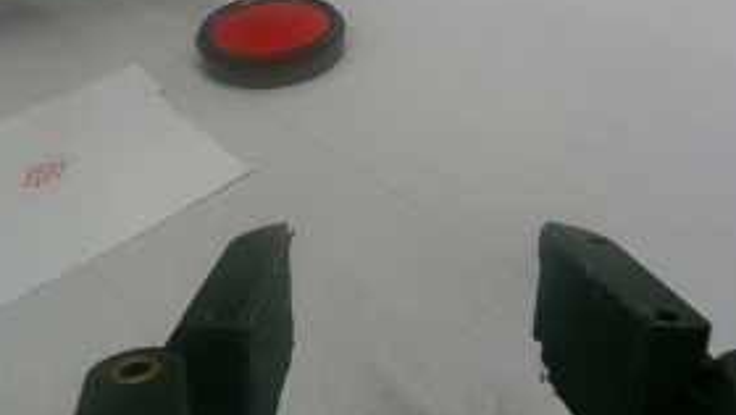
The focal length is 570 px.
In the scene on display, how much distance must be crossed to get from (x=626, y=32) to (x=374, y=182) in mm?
157

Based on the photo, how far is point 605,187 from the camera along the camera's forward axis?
0.197 m

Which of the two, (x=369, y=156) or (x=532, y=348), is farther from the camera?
(x=369, y=156)

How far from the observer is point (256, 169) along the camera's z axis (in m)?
0.214

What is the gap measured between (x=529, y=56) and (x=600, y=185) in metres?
0.088

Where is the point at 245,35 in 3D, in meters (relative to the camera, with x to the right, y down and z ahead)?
(-0.056, -0.079, 0.265)

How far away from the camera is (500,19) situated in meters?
0.289

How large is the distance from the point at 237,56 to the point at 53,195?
3.71 inches

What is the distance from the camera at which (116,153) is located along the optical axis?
0.225 metres

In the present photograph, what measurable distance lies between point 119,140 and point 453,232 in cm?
14.0

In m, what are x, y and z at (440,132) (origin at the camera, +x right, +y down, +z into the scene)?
(0.028, -0.029, 0.224)

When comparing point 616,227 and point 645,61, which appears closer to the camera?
point 616,227

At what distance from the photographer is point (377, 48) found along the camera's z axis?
0.898ft

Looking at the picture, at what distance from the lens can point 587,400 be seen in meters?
0.083

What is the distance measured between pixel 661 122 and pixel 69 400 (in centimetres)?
22.3

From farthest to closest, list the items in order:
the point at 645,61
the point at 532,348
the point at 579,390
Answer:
the point at 645,61 > the point at 532,348 > the point at 579,390

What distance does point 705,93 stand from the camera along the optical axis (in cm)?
23.5

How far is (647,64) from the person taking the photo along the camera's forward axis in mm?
253

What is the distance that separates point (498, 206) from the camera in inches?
7.59

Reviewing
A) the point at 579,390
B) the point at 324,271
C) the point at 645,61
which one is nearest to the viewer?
the point at 579,390

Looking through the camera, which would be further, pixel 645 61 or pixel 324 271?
pixel 645 61

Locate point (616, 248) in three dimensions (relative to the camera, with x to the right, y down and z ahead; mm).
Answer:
(39, 6, 89)
